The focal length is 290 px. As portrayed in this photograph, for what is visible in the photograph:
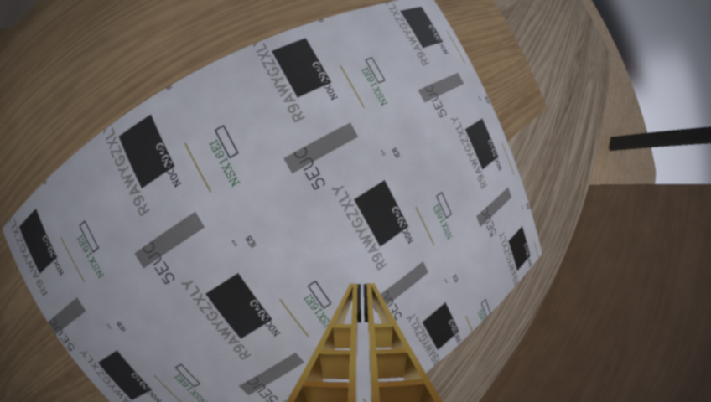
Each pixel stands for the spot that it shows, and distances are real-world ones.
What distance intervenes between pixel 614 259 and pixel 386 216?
1.864 feet

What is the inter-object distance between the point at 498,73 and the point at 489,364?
0.713 feet

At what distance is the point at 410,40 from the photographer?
0.14 metres

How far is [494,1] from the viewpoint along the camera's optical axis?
175 mm

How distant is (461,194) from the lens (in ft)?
0.52

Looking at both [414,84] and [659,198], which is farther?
[659,198]

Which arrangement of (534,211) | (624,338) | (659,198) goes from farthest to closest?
(659,198)
(624,338)
(534,211)

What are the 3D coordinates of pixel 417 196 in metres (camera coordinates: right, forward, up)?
(0.033, 0.148, 0.002)

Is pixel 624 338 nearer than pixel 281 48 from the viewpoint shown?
No

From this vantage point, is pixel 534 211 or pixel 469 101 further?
pixel 534 211

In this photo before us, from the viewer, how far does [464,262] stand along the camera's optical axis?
0.528 feet

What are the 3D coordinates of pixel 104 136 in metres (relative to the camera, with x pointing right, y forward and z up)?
(-0.114, 0.092, 0.029)

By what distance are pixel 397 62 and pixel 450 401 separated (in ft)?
0.75

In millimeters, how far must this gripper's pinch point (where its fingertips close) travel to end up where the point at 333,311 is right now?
37

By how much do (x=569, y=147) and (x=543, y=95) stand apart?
58 millimetres

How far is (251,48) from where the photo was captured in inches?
4.55

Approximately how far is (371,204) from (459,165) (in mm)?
61

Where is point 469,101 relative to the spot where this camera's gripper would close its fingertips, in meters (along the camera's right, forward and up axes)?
(0.068, 0.056, 0.095)

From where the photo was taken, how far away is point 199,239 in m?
0.11

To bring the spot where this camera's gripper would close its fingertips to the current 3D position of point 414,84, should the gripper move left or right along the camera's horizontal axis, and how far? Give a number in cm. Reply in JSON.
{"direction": "right", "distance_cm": 3.0}

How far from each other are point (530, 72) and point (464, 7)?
7.7 cm

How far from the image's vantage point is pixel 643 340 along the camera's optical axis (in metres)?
0.25

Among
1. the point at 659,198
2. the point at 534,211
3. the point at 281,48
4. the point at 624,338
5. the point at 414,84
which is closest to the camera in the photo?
the point at 281,48

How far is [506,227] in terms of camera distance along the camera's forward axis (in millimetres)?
174

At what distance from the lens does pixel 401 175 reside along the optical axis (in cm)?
14.4

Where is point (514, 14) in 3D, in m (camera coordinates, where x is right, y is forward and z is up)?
(0.139, 0.185, 0.163)

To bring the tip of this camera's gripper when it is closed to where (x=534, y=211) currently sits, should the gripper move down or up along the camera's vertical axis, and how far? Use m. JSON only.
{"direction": "up", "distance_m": 0.025}
